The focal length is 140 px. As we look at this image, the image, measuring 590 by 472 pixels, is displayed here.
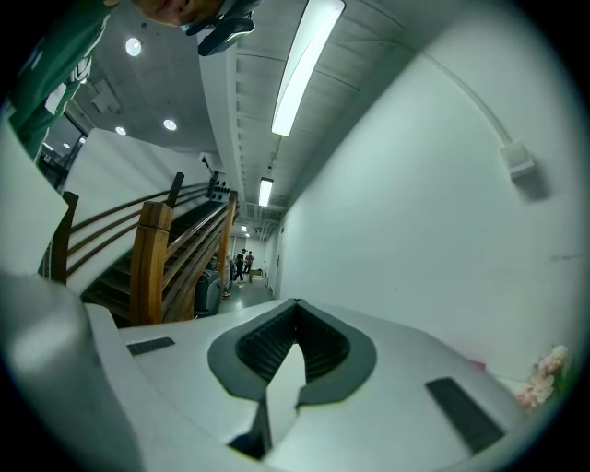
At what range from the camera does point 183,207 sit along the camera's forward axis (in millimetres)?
3011

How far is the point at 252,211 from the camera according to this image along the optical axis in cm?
373.7

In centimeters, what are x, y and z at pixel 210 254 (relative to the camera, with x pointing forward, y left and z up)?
(210.8, 143.9, -35.5)

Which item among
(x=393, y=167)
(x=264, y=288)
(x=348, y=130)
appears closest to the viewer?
(x=393, y=167)

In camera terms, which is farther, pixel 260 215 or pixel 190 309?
pixel 260 215

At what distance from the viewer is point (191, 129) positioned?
8.551 ft

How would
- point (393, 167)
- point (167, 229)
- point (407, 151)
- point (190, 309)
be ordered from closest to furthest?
point (407, 151)
point (393, 167)
point (167, 229)
point (190, 309)

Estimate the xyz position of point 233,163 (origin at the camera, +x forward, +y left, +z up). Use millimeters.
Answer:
(1867, 944, 1069)

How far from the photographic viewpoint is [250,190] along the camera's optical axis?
311.6 cm

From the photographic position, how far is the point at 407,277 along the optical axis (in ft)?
1.502

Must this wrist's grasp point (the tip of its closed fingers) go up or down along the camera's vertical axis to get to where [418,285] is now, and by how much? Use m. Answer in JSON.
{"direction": "down", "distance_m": 0.141}

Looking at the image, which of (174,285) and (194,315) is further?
(194,315)

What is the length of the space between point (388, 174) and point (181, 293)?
2.194 meters

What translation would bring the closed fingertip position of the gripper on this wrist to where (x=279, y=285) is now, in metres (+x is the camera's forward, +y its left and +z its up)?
(2.861, 0.351, -1.097)

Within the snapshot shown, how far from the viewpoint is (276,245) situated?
3911 millimetres

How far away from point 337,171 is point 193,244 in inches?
76.02

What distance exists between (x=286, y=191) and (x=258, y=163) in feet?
3.308

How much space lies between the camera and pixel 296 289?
185.5 cm

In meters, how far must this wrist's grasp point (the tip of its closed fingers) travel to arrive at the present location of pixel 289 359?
0.432

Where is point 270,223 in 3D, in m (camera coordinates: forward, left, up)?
(3.895, 0.721, 0.296)

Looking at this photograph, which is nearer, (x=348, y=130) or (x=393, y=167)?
(x=393, y=167)

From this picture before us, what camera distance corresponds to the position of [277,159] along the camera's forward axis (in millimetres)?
2029

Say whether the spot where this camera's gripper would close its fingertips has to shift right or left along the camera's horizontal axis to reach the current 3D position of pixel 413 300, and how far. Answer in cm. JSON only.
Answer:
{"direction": "right", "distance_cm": 45.9}

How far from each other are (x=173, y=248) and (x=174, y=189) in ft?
8.480

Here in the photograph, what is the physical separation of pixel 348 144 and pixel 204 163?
4.498m

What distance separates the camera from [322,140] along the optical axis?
61.08 inches

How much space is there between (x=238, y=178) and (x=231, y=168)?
1.059 feet
